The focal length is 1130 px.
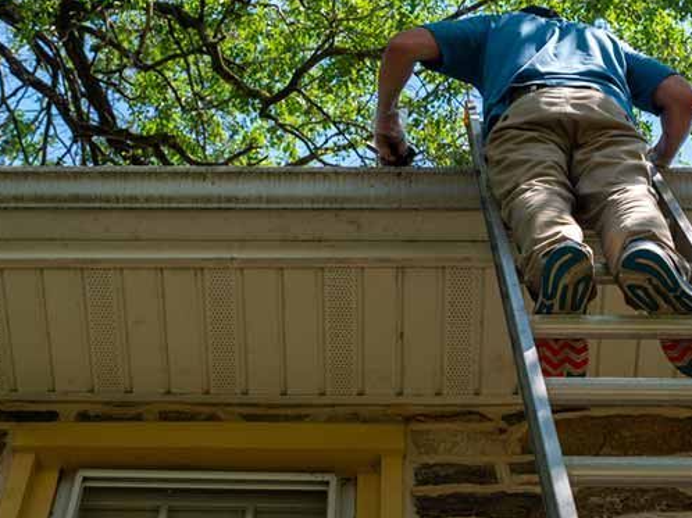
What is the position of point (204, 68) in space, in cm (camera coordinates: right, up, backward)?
(-134, 181, -1073)

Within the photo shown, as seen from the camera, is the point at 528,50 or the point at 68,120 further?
the point at 68,120

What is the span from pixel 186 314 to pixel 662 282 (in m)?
1.85

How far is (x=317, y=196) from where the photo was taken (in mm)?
3887

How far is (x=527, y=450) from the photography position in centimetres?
401

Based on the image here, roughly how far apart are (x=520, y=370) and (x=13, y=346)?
226 cm

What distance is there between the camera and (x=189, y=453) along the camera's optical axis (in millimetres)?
4010

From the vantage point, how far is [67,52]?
10168 millimetres

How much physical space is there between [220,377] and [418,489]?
2.76ft

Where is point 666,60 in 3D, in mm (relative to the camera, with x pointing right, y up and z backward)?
(2699, 1674, -9502)

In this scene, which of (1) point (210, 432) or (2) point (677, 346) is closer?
(2) point (677, 346)

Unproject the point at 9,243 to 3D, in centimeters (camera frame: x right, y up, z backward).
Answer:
(-118, 5, -397)

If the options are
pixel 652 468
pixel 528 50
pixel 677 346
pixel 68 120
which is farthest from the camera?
pixel 68 120

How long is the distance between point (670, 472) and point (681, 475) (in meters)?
0.02

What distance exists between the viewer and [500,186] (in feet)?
10.7

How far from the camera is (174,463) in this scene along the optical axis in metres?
4.05

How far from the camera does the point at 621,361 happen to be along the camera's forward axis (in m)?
4.06

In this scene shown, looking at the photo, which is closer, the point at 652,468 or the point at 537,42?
the point at 652,468

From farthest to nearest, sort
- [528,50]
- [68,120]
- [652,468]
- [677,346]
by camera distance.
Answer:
[68,120] > [528,50] > [677,346] > [652,468]

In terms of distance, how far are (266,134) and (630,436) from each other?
262 inches

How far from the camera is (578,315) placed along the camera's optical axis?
2.75 metres

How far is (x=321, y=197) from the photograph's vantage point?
153 inches

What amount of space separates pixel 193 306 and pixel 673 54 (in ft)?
21.9
